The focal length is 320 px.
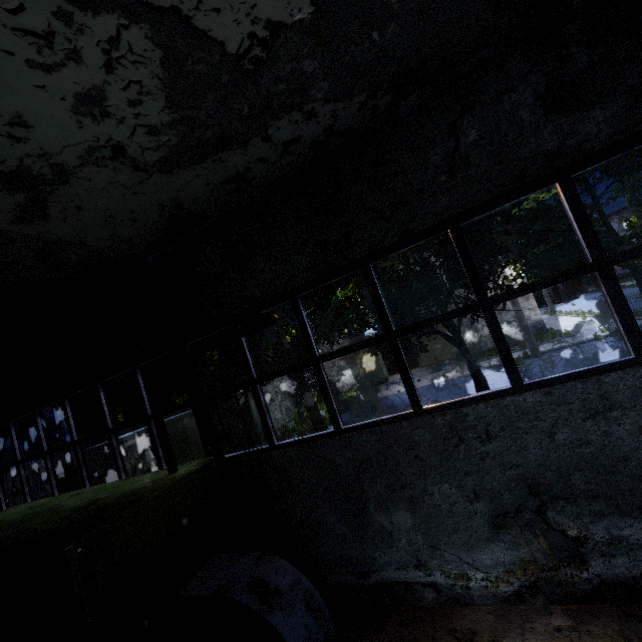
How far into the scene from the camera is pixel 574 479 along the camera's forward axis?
3.91 meters

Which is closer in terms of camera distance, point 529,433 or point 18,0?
point 18,0

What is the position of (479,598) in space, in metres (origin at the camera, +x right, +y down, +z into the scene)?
(2.16, 3.76, 4.35)

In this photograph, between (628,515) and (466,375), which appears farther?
(466,375)

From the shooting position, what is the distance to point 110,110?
10.6ft

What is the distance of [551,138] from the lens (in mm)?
3898

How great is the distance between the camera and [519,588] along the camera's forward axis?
417 cm

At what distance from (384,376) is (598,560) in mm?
23490

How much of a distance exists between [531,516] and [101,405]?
8.27 metres

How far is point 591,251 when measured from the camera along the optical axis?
12.5 feet

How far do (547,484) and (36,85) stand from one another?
268 inches

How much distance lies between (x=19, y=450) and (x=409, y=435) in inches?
411

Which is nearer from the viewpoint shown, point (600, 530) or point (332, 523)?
point (600, 530)

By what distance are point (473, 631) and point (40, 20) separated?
752 centimetres

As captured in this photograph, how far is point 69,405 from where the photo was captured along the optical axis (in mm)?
7809

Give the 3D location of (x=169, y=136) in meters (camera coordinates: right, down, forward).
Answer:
(-1.80, -2.18, 3.79)

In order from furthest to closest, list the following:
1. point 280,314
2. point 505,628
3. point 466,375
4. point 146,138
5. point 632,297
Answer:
point 632,297 → point 466,375 → point 280,314 → point 505,628 → point 146,138

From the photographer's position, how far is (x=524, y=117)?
400 cm

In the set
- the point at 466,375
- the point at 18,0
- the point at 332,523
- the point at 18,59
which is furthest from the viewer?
the point at 466,375

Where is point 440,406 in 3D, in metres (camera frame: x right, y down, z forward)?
(1.68, 1.20, 4.51)

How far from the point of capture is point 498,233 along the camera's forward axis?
9250 millimetres

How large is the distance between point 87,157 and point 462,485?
624 centimetres

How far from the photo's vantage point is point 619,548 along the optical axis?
3.77 meters
